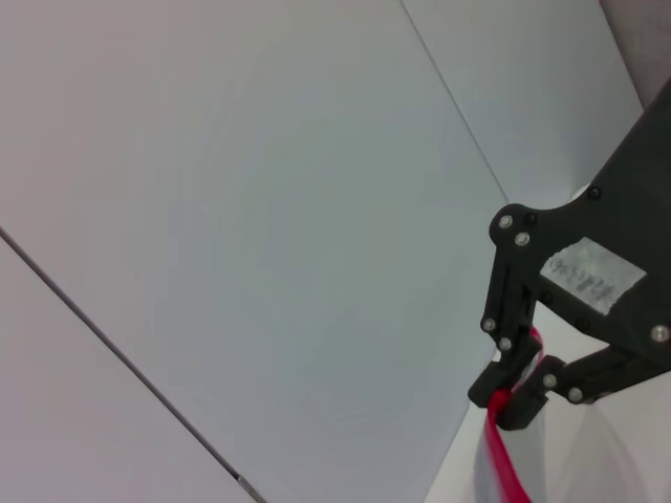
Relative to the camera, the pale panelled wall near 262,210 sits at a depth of 43.6cm.
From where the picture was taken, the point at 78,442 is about 34.0cm away.
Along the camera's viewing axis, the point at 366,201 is 50.9cm out.
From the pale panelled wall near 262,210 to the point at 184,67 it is 10.4cm.
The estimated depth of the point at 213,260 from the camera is 40.6cm.
